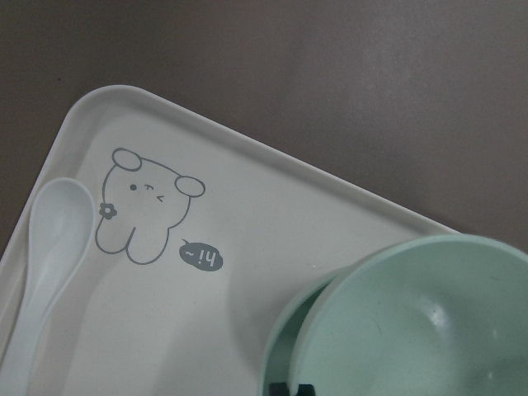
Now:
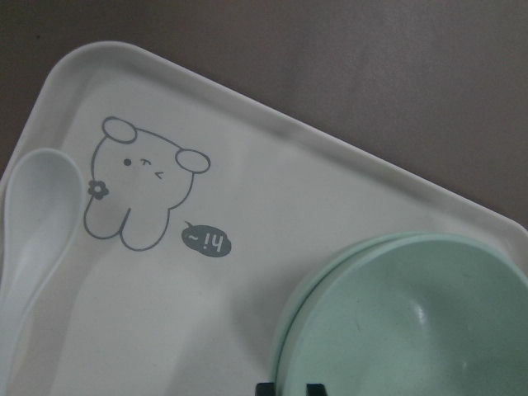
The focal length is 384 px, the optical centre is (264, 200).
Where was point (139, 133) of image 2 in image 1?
[144, 162]
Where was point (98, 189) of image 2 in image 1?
[108, 210]
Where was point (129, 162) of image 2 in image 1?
[134, 187]
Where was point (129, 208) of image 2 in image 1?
[134, 227]
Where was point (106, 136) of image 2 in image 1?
[115, 165]
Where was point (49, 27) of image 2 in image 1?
[68, 72]
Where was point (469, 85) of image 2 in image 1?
[443, 116]
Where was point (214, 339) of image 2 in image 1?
[207, 344]
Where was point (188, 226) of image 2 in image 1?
[185, 243]
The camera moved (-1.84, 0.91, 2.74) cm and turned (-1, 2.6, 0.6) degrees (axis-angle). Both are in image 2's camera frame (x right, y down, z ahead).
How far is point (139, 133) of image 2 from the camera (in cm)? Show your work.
Same point in image 1: (144, 162)
Lens distortion: small
Without the rotation = (144, 162) rotated by (1, -2.6, -0.6) degrees = (124, 156)
Shift in y = 156 − 133 = 23 px
Pixels from centre = 156 − 200 = -44 px
Depth = (focal length × move down − pixels from centre × move ahead) / shift = (384 × 0.91 − (-44) × 2.74) / 23 = (349.44 − (-120.56)) / 23 = 470 / 23 = 20.4 cm
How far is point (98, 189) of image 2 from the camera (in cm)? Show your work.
Same point in image 1: (108, 210)
Lens distortion: small
Without the rotation = (108, 210) rotated by (1, -2.6, -0.6) degrees = (87, 205)
Shift in y = 205 − 189 = 16 px
Pixels from centre = 205 − 200 = 5 px
Depth = (focal length × move down − pixels from centre × move ahead) / shift = (384 × 0.91 − 5 × 2.74) / 16 = (349.44 − 13.7) / 16 = 335.74 / 16 = 21.0 cm
